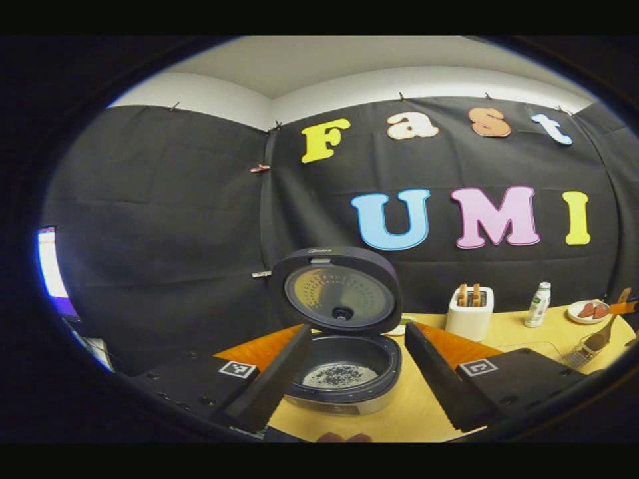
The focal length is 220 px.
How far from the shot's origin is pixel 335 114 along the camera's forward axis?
950 mm

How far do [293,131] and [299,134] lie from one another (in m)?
0.067

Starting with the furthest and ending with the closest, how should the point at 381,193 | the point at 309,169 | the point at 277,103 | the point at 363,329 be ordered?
the point at 277,103 > the point at 309,169 > the point at 381,193 > the point at 363,329

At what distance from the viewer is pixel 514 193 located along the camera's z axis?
0.552 metres

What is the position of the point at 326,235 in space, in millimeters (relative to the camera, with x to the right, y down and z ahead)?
(31, -22, 970)

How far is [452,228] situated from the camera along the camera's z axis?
2.336ft

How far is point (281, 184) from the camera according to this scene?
111.5 centimetres

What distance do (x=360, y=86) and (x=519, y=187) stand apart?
1106 millimetres

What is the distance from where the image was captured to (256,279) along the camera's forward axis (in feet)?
3.705

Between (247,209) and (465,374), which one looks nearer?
(465,374)

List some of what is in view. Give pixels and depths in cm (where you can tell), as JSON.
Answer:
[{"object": "wire chopstick holder", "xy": [580, 356]}, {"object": "rice cooker", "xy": [341, 362], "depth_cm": 43.6}]

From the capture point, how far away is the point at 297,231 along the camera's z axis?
41.27 inches

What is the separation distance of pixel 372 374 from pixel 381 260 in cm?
31.4

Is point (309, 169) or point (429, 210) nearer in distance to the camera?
point (429, 210)

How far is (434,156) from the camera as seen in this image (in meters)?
0.738

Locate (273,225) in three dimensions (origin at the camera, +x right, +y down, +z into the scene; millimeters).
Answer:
(-254, -89, 1153)

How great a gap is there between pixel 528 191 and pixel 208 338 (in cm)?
163.9

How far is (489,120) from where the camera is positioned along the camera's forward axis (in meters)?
0.576
